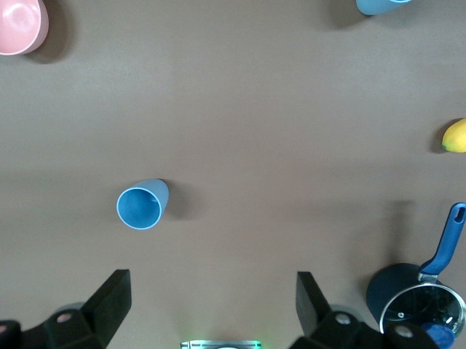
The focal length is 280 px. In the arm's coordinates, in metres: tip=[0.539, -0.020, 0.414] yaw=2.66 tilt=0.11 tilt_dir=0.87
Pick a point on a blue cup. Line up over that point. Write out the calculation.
Blue cup: at (141, 205)
Going straight down, the gripper lands at: (232, 160)
Gap right in the picture ≈ -0.178 m
Gap up in the picture ≈ -0.082 m
Picture right, in the arm's axes = (cos(yaw), sin(yaw)) = (cos(2.66), sin(2.66)) = (-0.886, 0.463)
Picture up, in the arm's axes = (-sin(yaw), cos(yaw)) = (-0.463, -0.886)
Move = gap right × picture right + gap up × picture up = -0.178 × (-0.886, 0.463) + (-0.082) × (-0.463, -0.886) = (0.196, -0.010) m
New position = tip + move = (0.539, -0.020) + (0.196, -0.010) = (0.735, -0.030) m
Length of the move = √(0.196² + (-0.010)²) = 0.196 m
Lined up already (within 0.02 m)? 0.196 ≥ 0.02, so no
